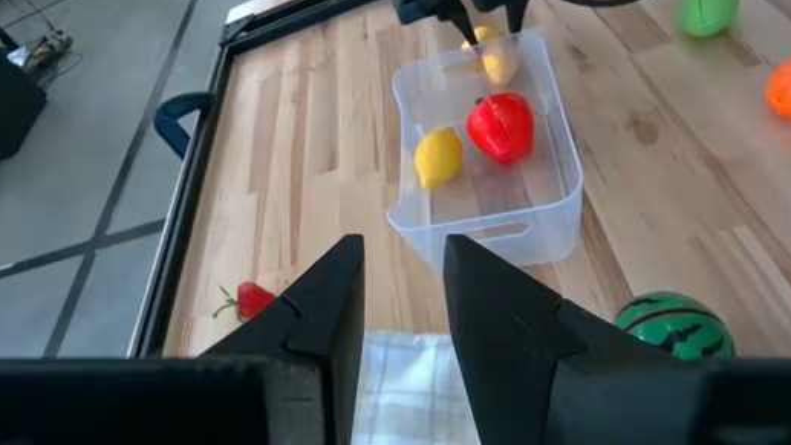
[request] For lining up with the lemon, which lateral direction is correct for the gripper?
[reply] right
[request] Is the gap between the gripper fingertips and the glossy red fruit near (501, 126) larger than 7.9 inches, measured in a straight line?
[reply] Yep
